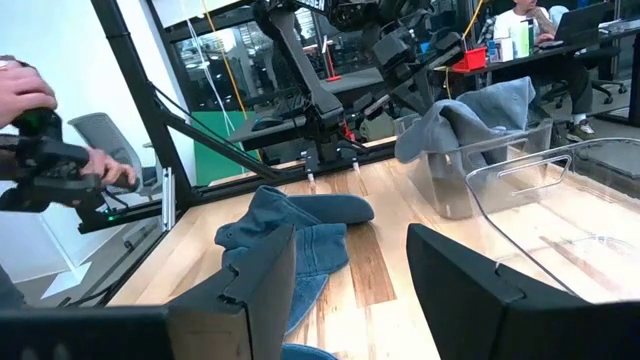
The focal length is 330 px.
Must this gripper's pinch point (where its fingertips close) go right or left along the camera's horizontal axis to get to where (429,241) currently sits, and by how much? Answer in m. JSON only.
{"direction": "right", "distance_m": 0.018}

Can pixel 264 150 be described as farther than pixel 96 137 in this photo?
No

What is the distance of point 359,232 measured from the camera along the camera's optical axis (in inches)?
18.91

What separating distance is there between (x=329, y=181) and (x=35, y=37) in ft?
10.573

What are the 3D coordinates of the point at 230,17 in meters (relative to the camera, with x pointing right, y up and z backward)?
(-1.086, 1.855, -3.650)

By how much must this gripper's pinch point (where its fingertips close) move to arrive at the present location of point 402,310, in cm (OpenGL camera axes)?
(6.5, -11.0, -21.1)

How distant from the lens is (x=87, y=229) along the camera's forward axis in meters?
0.800

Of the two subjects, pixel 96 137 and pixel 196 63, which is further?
pixel 196 63

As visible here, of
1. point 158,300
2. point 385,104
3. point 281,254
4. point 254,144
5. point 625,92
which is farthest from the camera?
point 625,92

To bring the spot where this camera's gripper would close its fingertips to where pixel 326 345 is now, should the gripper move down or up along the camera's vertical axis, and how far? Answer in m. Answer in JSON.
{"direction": "down", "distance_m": 0.136}

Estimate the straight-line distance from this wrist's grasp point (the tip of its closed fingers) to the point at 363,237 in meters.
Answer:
0.364

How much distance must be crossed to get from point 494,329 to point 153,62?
413.3 centimetres

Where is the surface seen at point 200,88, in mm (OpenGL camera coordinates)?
(-1467, 1080, -3764)

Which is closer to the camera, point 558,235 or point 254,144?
point 558,235

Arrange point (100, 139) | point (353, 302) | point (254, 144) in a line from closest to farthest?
1. point (353, 302)
2. point (254, 144)
3. point (100, 139)

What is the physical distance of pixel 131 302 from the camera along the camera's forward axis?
0.453 metres

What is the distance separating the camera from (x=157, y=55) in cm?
353.6

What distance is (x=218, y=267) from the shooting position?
48.4 cm

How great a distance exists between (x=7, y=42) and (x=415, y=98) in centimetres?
336.2

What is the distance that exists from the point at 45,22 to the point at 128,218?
2.934 m

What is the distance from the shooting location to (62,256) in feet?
9.402

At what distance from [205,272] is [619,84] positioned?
4.770 metres

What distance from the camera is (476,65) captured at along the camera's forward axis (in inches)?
91.33

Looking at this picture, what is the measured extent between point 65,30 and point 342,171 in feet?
10.776

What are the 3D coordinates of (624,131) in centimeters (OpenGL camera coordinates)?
(248.2, 41.2, -266.9)

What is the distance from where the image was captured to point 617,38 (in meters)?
2.320

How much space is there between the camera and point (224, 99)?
150.72 inches
